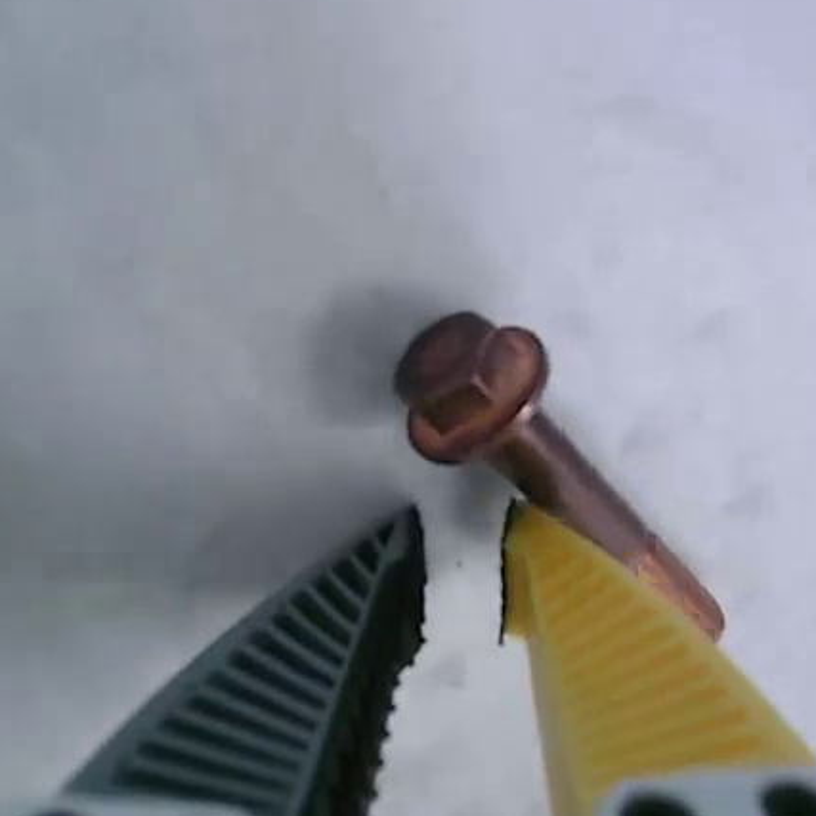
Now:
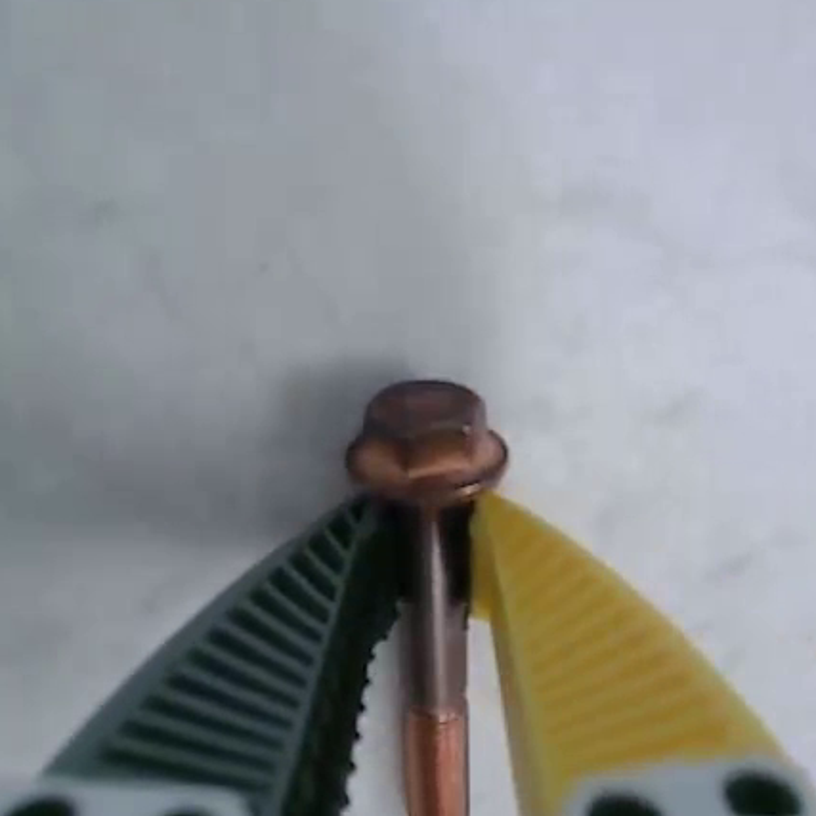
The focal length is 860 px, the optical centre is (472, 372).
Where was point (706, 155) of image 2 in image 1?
[693, 50]
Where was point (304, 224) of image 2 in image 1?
[306, 81]
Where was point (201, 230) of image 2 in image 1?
[201, 76]
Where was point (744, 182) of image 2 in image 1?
[727, 81]
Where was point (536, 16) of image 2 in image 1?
out of view
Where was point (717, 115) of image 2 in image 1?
[704, 10]
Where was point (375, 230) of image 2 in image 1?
[377, 94]
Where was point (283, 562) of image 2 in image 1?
on the gripper
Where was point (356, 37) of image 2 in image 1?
out of view
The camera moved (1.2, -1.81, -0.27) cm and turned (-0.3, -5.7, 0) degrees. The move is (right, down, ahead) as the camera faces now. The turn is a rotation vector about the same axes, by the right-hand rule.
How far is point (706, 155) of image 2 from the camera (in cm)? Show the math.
Same point in image 1: (693, 50)
Lens distortion: small
Corrected for the turn = (693, 50) rotated by (0.3, 5.7, 0) degrees = (787, 35)
Disparity in y = 35 − 155 = -120 px
Pixels from centre = 35 − 372 = -337 px
Depth = (focal length × move down − pixels from centre × move ahead) ÷ disparity = (860 × (-1.81) − (-337) × (-0.27)) ÷ (-120) = (-1556.6 − 90.99) ÷ (-120) = -1647.59 ÷ (-120) = 13.7 cm
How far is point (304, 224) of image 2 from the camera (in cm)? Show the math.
Same point in image 1: (306, 81)
Lens distortion: small
Corrected for the turn = (306, 81) rotated by (0.3, 5.7, 0) degrees = (393, 80)
Disparity in y = 80 − 224 = -144 px
Pixels from centre = 80 − 372 = -292 px
Depth = (focal length × move down − pixels from centre × move ahead) ÷ disparity = (860 × (-1.81) − (-292) × (-0.27)) ÷ (-144) = (-1556.6 − 78.84) ÷ (-144) = -1635.44 ÷ (-144) = 11.4 cm
